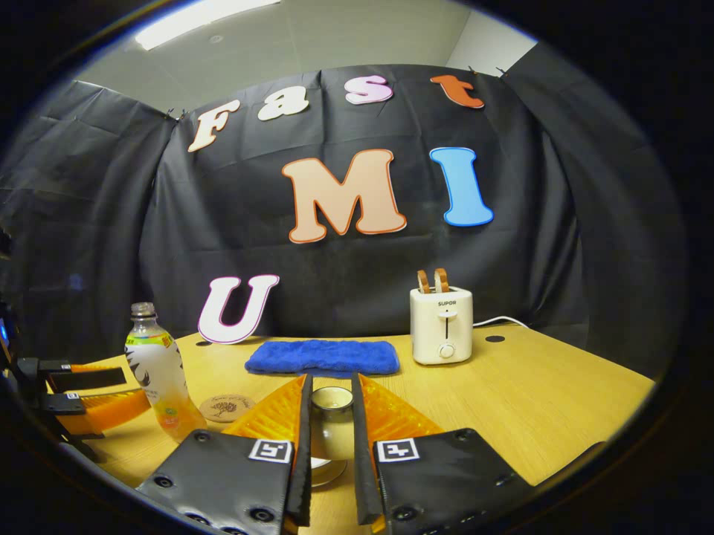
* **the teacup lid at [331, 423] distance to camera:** 9.9cm
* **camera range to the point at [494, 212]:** 67.9cm
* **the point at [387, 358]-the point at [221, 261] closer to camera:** the point at [387, 358]
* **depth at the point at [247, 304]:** 77.2cm
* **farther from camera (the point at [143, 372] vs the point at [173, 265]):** the point at [173, 265]
